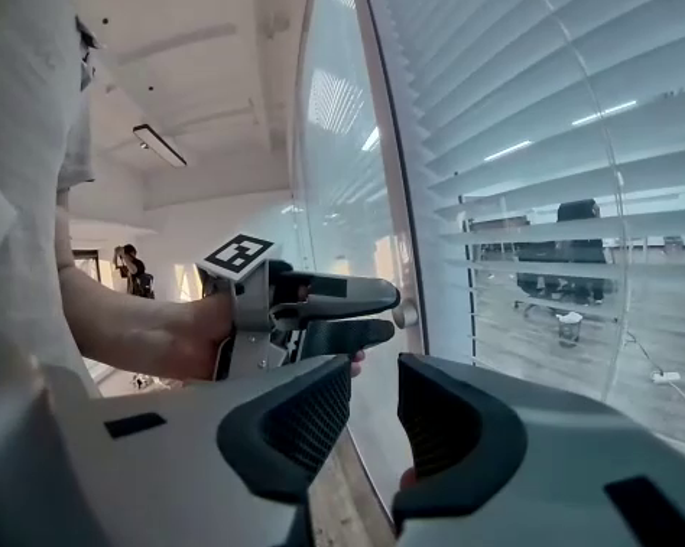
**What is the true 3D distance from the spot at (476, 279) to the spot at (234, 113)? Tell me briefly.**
Roughly 13.1 ft.

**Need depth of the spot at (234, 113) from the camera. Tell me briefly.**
Roughly 9.0 ft from the viewpoint.

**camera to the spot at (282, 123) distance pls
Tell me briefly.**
Maybe 10.8 ft.

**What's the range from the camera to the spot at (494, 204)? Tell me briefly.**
Close to 0.4 ft.

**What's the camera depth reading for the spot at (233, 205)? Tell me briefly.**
Its depth is about 13.5 ft.

